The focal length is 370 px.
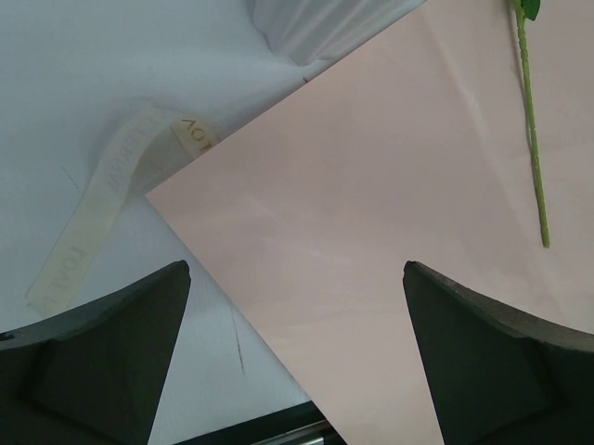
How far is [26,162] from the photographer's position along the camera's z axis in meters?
0.236

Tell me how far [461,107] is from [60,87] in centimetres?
31.6

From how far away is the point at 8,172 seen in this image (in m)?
0.234

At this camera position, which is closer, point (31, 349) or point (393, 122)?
point (31, 349)

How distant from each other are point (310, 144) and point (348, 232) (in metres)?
0.080

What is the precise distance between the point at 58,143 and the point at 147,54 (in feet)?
0.277

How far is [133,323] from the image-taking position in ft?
0.329

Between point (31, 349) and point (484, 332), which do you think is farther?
point (484, 332)

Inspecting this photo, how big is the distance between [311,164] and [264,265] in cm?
8.9

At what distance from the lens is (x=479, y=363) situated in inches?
3.43

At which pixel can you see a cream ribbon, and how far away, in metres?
[103,198], 0.251 metres

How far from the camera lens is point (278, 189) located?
286 mm

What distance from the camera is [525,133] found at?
1.150 feet

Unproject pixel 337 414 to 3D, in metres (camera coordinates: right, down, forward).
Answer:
(0.035, 0.169, 0.327)

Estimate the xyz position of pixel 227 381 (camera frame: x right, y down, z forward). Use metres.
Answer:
(-0.058, 0.125, 0.295)

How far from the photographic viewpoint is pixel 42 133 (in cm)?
23.6

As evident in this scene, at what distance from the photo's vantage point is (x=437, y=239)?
33.5 centimetres

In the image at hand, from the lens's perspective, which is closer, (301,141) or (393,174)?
(301,141)
